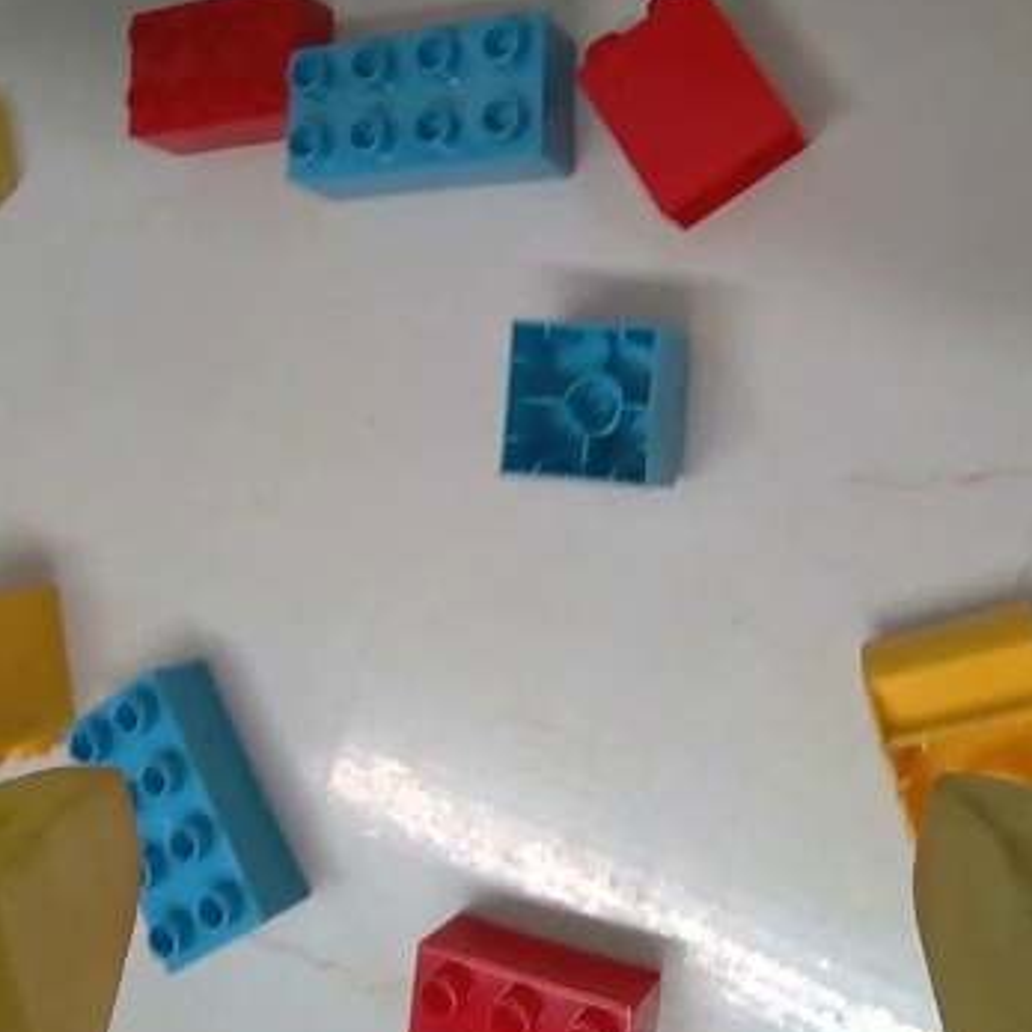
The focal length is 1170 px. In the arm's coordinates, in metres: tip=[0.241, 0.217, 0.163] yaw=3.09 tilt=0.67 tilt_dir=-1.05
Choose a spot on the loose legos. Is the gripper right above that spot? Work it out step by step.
Loose legos: pixel (593, 402)
Going straight down, the gripper lands at: (823, 644)
Gap right in the image ≈ -0.045 m
Gap up in the image ≈ 0.048 m
Image right, in the arm's axes = (cos(yaw), sin(yaw)) = (cos(3.09), sin(3.09)) = (-0.999, 0.052)
Image up, in the arm's axes = (-sin(yaw), cos(yaw)) = (-0.052, -0.999)
Move = gap right * image right + gap up * image up = -0.045 * (-0.999, 0.052) + 0.048 * (-0.052, -0.999) = (0.042, -0.050) m
Target = tip + move = (0.241, 0.217) + (0.042, -0.050) = (0.283, 0.167) m
Distance to move = sqrt(0.042^2 + (-0.050)^2) = 0.065 m
Lined up (within 0.02 m)? 0.065 >= 0.02, so no
